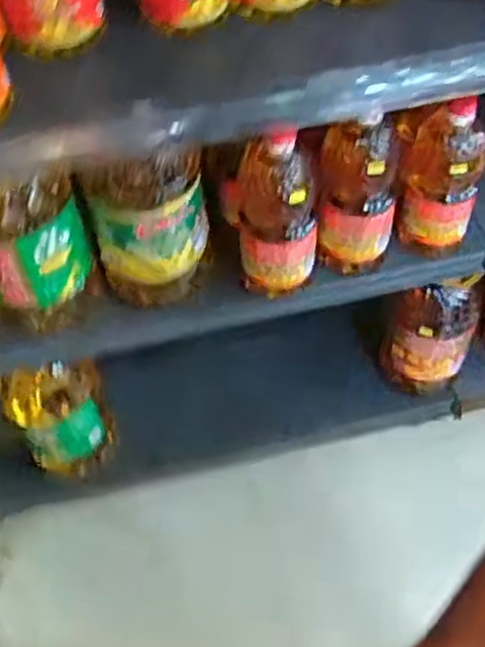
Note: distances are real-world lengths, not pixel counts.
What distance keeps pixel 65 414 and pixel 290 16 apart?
28.95 inches

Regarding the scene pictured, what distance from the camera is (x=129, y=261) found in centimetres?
103.1

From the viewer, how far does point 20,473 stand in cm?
146.5

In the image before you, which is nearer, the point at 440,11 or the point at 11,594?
the point at 440,11

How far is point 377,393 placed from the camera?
1404 mm

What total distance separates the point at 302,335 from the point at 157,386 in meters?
0.284

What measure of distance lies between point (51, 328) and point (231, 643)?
0.857 m

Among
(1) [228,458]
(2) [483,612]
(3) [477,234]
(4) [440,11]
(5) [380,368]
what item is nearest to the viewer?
(2) [483,612]

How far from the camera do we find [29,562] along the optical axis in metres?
1.509

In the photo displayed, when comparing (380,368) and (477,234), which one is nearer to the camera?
(477,234)

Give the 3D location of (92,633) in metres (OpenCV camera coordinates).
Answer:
(-0.292, 0.597, 1.546)

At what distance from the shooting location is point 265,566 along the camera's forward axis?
1.615 metres

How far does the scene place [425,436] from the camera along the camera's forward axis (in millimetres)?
1543

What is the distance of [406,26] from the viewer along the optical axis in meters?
0.872

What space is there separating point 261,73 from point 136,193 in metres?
0.209

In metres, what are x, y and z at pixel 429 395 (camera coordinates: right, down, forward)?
(0.351, 0.132, 1.432)

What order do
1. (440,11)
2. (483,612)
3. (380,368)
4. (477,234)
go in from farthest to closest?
(380,368), (477,234), (440,11), (483,612)

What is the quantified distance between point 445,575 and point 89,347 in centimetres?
91.8

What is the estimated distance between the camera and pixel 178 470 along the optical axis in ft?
4.929

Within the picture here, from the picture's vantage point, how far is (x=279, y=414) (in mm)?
1426

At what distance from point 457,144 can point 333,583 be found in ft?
3.329

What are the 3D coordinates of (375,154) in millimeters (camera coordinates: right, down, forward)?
(166, -211, 920)

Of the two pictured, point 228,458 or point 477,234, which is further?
point 228,458
